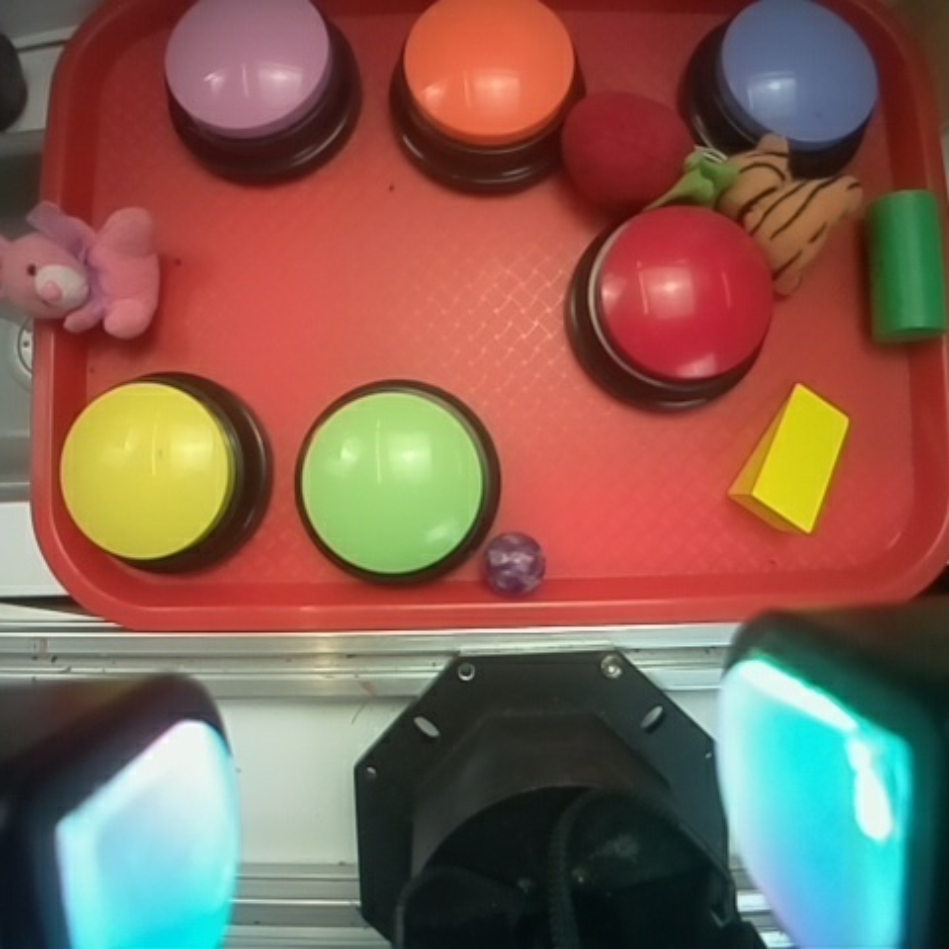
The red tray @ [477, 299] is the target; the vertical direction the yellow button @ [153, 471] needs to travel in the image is up.
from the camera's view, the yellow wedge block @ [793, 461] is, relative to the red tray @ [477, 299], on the right.
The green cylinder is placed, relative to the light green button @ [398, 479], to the right in this shot.
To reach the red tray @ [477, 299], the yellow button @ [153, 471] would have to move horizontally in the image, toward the right.
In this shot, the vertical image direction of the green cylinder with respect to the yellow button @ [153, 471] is up.
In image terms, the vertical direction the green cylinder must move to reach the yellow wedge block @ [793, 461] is down.
